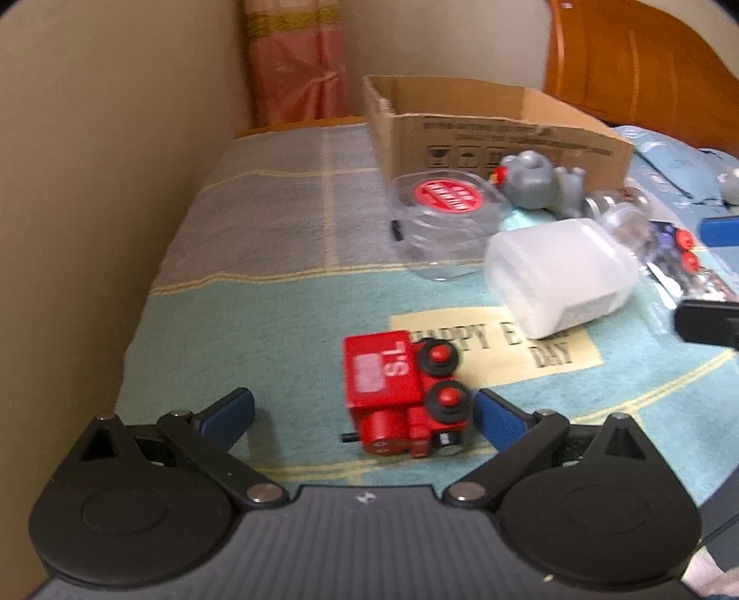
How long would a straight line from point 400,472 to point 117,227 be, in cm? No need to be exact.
31 centimetres
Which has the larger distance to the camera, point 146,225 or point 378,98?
point 146,225
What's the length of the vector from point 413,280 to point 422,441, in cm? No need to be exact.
12 centimetres
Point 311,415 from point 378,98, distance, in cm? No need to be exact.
26 centimetres
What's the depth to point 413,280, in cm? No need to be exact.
21 centimetres
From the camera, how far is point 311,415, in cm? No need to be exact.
15 centimetres
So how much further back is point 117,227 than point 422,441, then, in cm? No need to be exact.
14 centimetres
